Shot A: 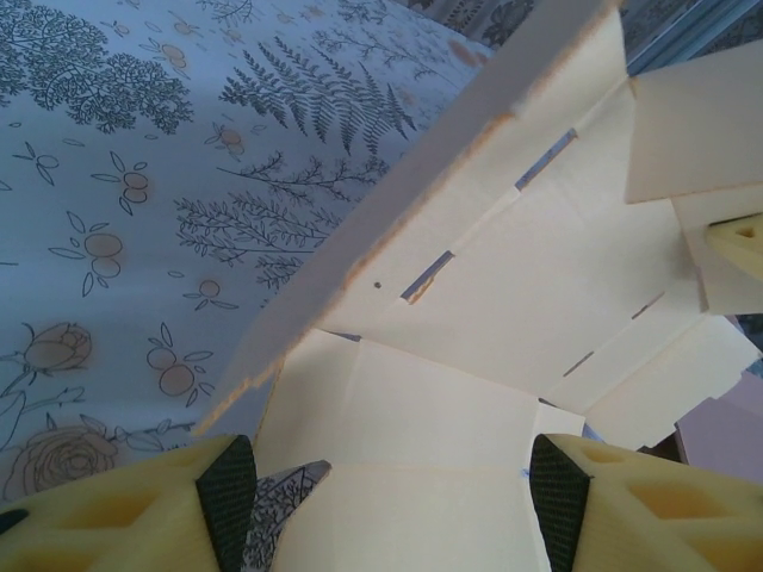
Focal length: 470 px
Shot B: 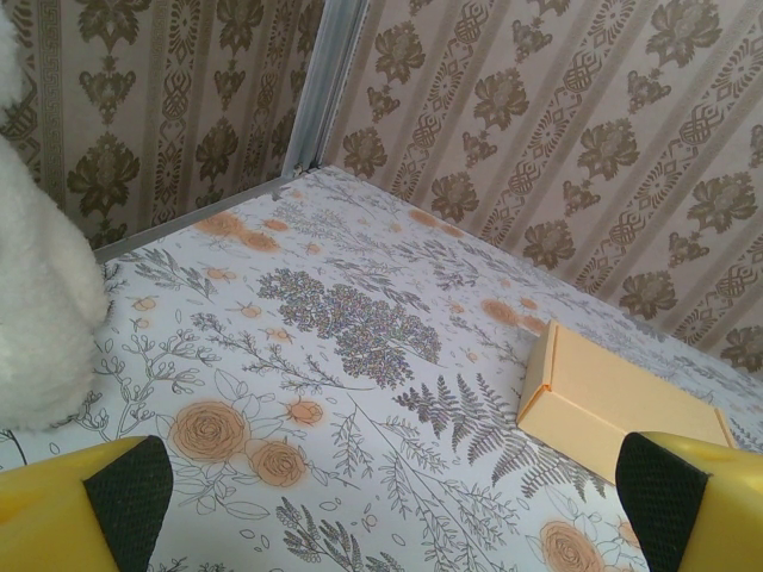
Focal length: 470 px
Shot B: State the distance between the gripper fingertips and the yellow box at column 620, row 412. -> 0.289 meters.
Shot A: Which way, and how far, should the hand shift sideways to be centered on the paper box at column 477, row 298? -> Right 0.029 meters.
